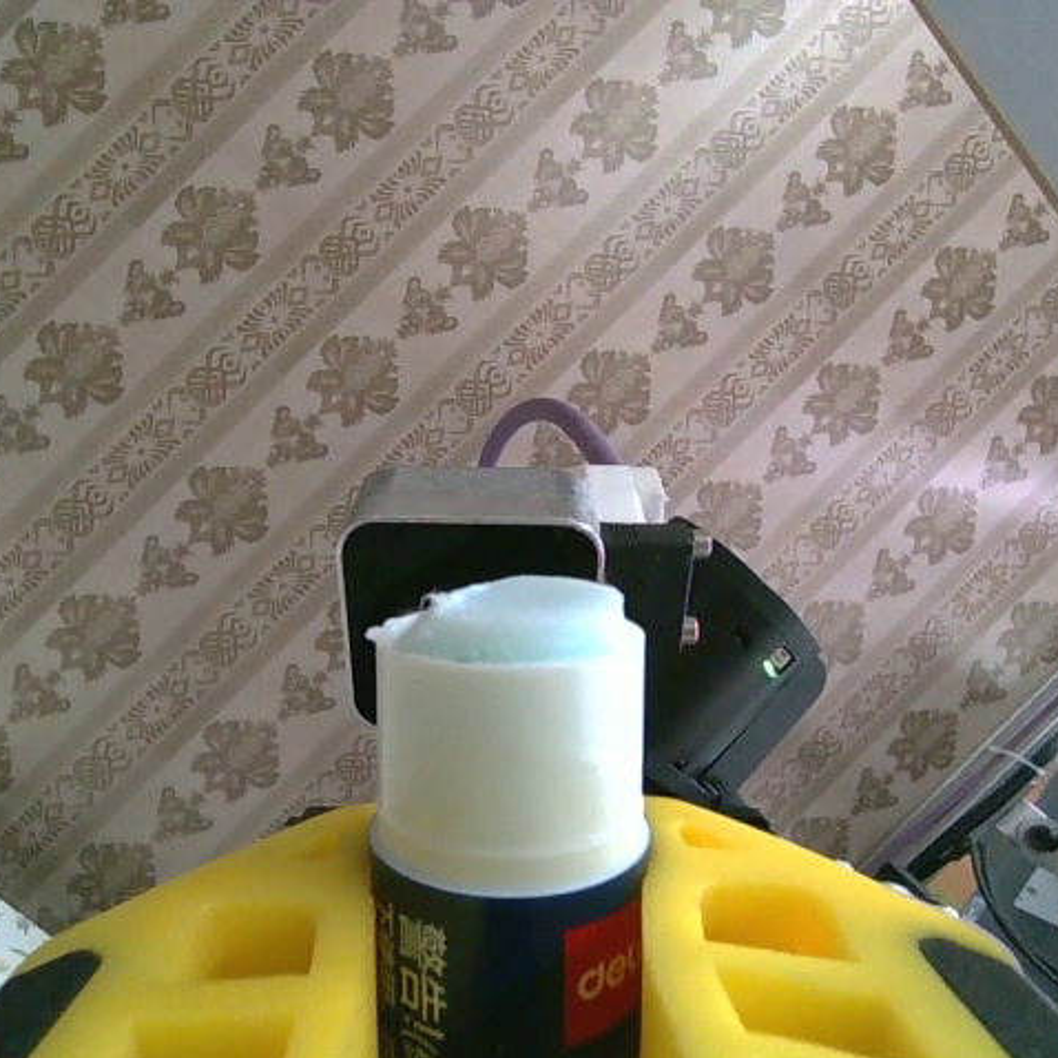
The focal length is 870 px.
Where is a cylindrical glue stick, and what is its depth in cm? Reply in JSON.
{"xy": [510, 835], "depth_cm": 6.4}
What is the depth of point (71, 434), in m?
0.611
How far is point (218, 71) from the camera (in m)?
0.590
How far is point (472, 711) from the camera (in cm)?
6.4
